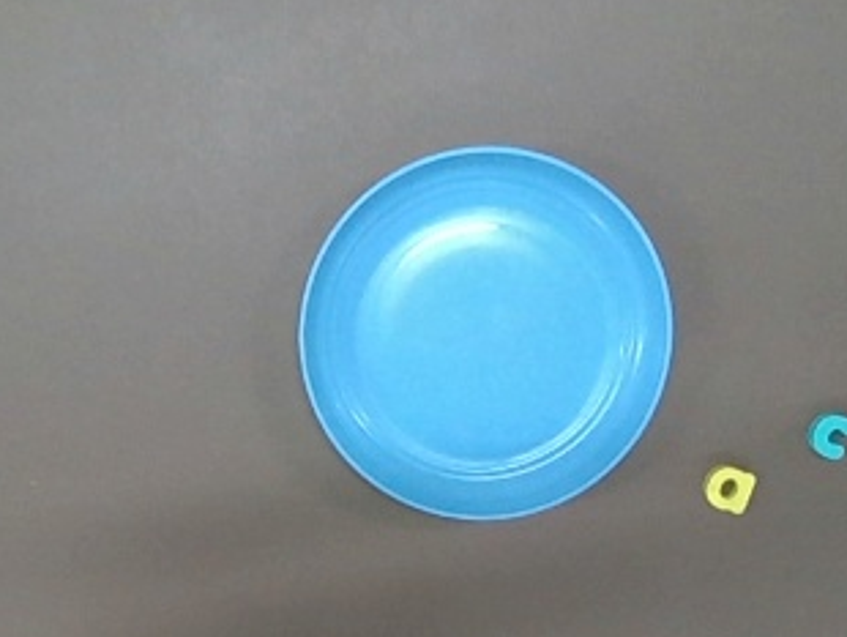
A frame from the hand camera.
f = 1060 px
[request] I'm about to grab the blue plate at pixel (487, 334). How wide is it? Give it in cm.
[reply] 19.7 centimeters
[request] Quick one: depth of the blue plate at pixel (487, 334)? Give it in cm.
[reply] 57.5 centimeters
